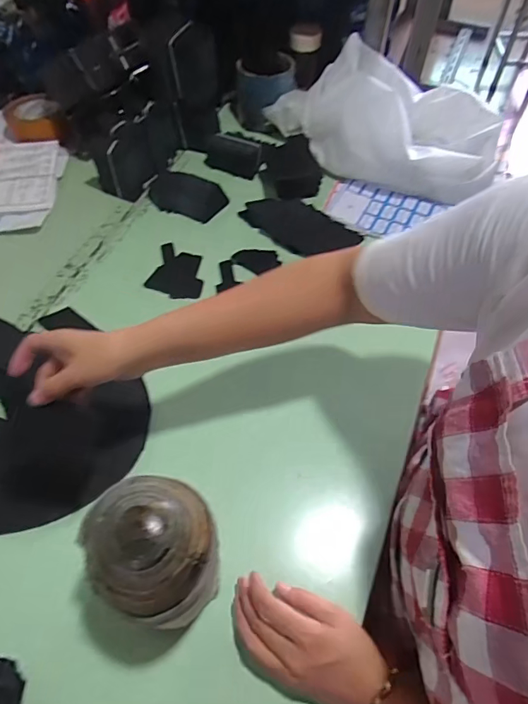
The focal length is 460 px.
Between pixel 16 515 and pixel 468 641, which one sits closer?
pixel 468 641

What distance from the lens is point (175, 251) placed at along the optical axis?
728mm

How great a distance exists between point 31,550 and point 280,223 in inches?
21.86

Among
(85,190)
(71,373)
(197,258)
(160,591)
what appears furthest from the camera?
(85,190)

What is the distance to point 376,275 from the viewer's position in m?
0.39

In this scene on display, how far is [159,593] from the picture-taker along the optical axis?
0.34 m

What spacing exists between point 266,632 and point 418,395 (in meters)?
0.33

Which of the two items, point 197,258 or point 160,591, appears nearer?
point 160,591

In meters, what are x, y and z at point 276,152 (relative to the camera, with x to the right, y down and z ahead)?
(0.022, -0.344, 0.796)

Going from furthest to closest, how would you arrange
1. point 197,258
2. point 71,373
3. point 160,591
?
1. point 197,258
2. point 71,373
3. point 160,591

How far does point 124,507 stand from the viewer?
347mm

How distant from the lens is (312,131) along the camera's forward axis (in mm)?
821

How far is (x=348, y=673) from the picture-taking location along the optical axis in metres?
0.38

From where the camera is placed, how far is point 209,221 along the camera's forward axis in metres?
0.76

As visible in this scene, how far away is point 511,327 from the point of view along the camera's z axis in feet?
0.95

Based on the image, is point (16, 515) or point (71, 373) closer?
point (71, 373)

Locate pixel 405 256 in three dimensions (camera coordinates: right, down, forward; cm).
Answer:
(11.3, -7.7, 36.9)

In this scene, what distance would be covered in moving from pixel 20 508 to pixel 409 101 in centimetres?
85.9

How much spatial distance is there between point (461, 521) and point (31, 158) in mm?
891

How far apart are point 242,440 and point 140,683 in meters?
0.26

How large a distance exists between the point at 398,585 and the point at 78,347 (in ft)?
1.25

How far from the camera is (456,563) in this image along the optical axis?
0.962 ft

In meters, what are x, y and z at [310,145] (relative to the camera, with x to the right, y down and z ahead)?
(0.082, -0.364, 0.814)
